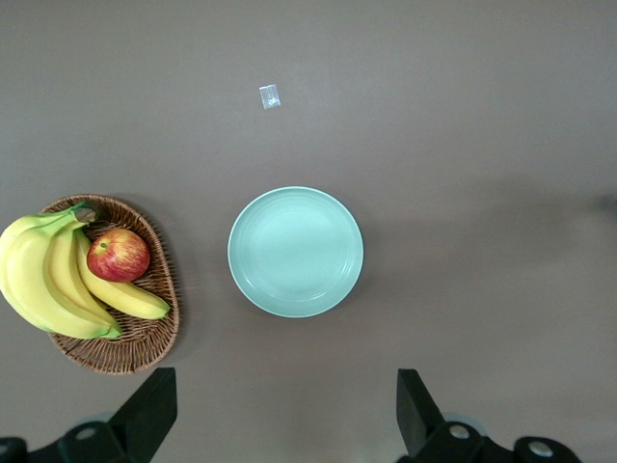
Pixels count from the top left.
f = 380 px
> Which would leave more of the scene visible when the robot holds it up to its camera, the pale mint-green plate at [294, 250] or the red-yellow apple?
the red-yellow apple
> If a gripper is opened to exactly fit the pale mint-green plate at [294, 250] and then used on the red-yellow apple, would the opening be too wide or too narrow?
too wide
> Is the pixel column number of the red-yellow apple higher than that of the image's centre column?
no
